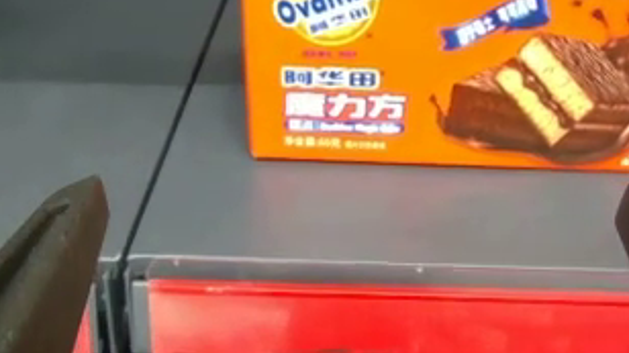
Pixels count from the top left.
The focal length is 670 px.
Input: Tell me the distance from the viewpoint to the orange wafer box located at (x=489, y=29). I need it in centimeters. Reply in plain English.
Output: Relative to the camera, the orange wafer box located at (x=489, y=29) sits at a depth of 26.2 cm.
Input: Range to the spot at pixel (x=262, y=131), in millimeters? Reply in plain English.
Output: The spot at pixel (x=262, y=131) sits 292 mm from the camera.
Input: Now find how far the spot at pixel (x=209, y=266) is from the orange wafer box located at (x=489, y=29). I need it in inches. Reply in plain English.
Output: Going straight from the orange wafer box located at (x=489, y=29) to the spot at pixel (x=209, y=266) covers 5.5 in.
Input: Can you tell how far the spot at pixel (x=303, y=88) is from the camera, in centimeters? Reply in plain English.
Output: The depth of the spot at pixel (x=303, y=88) is 28.0 cm.
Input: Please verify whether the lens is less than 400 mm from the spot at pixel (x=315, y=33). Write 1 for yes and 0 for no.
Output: 1
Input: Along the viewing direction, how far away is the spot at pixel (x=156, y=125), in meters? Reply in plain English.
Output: Seen from the camera, the spot at pixel (x=156, y=125) lies at a depth of 0.322 m.
